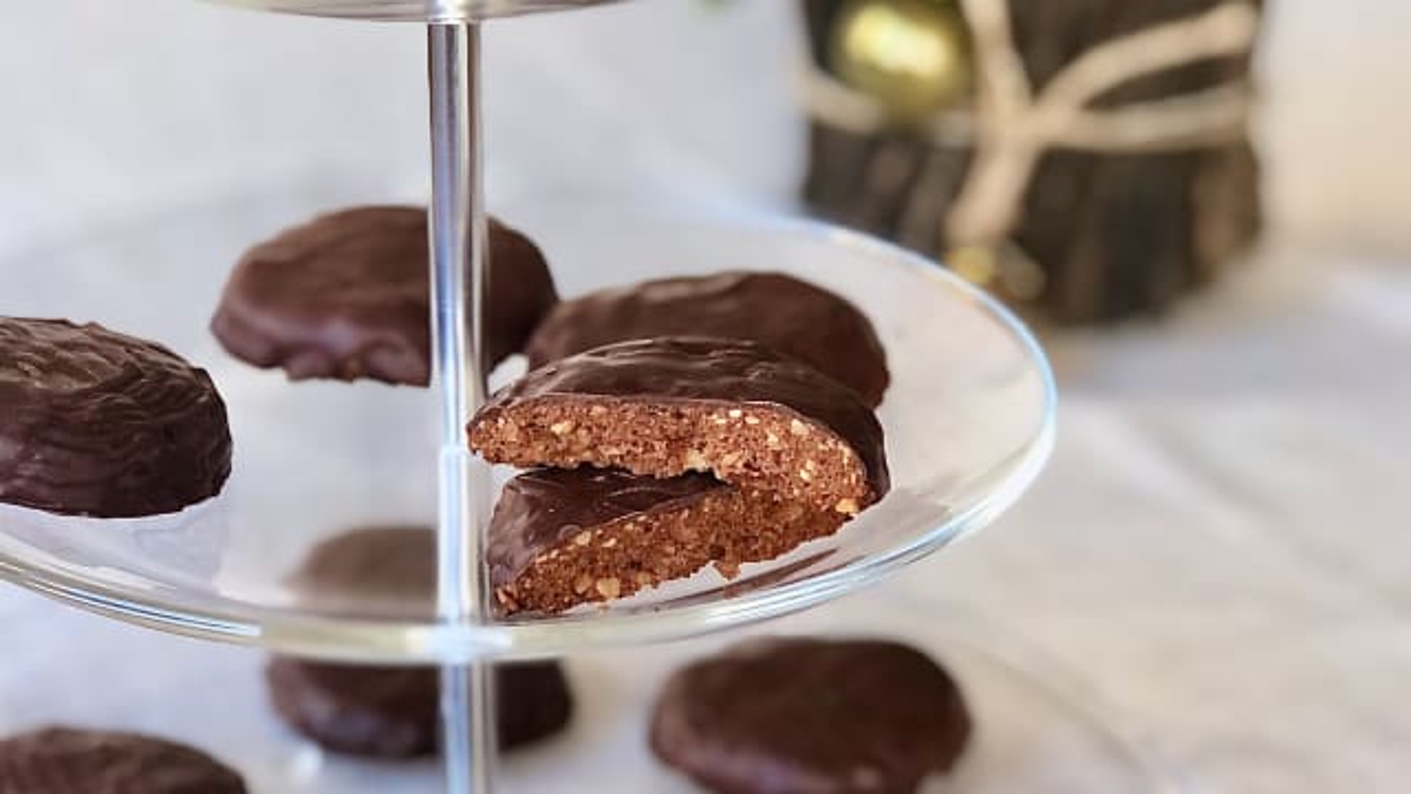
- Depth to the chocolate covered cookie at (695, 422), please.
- That's 56 cm.
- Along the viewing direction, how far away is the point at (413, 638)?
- Depth: 54 cm.
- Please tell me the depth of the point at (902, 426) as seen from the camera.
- Around 61 cm.
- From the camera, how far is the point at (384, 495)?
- Around 68 cm.
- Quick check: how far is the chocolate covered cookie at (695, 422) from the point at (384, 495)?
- roughly 15 cm
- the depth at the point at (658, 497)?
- 55 cm from the camera.
